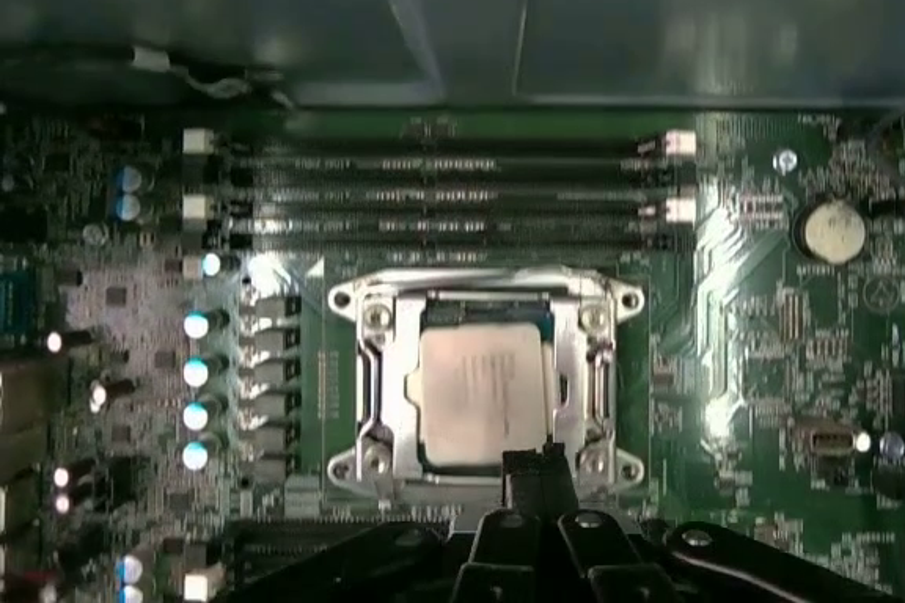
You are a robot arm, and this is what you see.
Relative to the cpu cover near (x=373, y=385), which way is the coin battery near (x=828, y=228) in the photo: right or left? Right.
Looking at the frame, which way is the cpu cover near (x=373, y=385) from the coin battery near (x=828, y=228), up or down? Down.
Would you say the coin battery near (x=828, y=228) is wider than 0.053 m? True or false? False.
